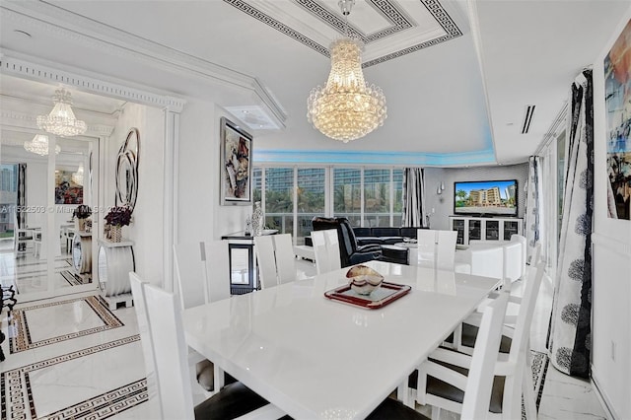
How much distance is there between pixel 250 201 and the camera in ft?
16.3

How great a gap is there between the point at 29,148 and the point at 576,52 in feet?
18.7

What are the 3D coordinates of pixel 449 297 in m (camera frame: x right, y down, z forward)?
(0.80, 0.52, 1.94)

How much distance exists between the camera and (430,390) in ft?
4.82

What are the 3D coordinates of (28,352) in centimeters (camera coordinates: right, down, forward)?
(-239, 119, 270)

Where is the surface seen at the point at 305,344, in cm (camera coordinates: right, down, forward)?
(-4, 53, 127)

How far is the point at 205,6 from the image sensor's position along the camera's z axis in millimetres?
2166

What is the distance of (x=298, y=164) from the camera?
8.40 meters

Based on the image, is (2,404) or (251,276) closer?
(2,404)

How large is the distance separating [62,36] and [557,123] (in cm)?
508

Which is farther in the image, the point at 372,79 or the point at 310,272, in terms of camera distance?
the point at 310,272

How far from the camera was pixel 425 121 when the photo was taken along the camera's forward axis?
5.20 m

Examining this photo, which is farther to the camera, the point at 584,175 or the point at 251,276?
the point at 251,276

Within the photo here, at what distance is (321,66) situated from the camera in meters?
3.14

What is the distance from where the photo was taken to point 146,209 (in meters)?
3.81

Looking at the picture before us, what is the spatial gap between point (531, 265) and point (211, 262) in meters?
1.87

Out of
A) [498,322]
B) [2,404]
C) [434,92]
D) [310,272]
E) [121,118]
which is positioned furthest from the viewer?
[310,272]

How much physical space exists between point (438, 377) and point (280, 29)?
246 centimetres

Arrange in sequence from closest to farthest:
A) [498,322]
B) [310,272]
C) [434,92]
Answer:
[498,322]
[434,92]
[310,272]

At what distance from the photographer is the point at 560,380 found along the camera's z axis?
2.35m

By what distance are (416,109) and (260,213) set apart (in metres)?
2.66

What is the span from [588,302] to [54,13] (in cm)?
421

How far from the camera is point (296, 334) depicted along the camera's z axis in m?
1.36
